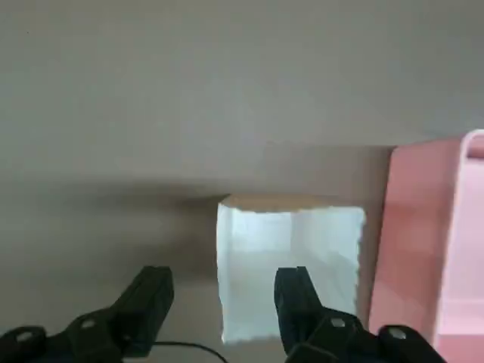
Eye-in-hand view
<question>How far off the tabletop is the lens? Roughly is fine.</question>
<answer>It's 301 mm up.</answer>
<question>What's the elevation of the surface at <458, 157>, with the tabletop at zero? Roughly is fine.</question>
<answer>Its height is 98 mm.</answer>
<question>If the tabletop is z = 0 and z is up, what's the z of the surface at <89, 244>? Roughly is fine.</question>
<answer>Its height is 0 mm.</answer>
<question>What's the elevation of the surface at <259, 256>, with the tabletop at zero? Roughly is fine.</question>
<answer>Its height is 135 mm.</answer>
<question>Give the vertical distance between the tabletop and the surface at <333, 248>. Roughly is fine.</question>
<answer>Its height is 138 mm.</answer>
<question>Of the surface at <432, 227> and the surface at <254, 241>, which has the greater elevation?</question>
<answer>The surface at <254, 241> is higher.</answer>
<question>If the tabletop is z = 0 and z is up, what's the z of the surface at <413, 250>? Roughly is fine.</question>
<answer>It's 62 mm up.</answer>
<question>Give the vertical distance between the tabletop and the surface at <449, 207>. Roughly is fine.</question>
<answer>It's 96 mm up.</answer>
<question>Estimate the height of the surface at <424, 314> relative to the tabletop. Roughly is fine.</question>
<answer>Its height is 86 mm.</answer>
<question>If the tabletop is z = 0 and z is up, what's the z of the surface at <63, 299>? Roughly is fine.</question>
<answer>It's 0 mm up.</answer>
